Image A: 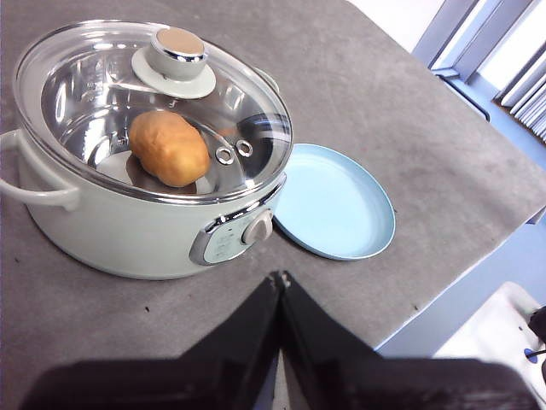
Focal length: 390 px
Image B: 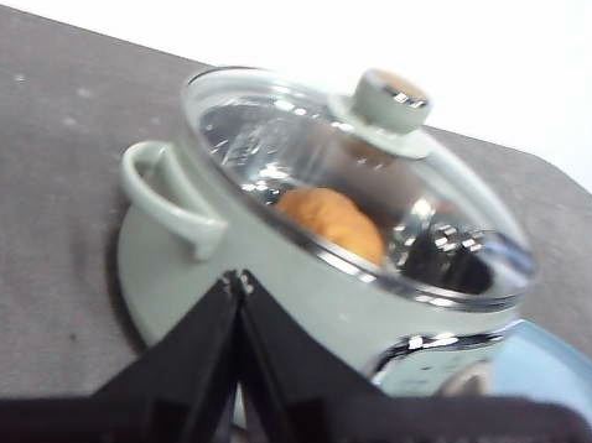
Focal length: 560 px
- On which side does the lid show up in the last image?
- Right
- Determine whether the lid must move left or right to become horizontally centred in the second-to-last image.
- Right
